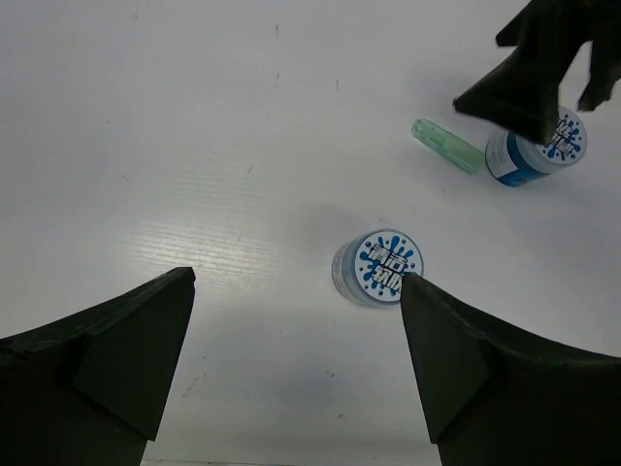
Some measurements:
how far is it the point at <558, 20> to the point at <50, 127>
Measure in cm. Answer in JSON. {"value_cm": 40.2}
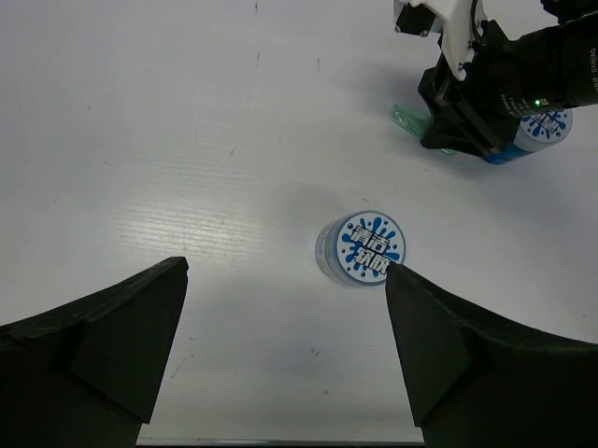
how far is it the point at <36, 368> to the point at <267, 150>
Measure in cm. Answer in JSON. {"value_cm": 32.0}
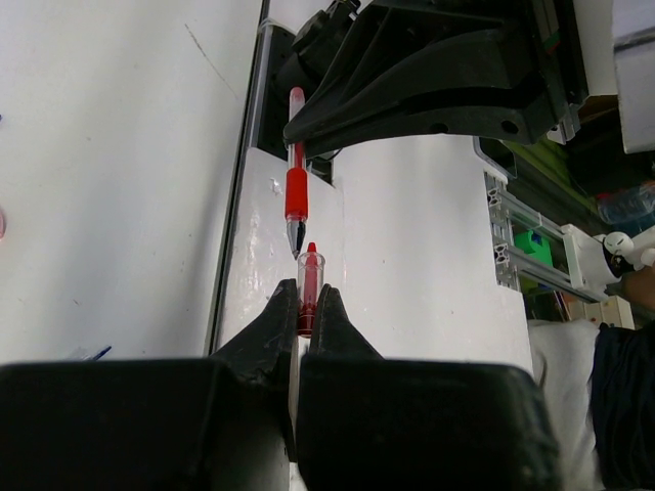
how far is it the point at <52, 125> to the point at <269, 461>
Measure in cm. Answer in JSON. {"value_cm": 37.8}
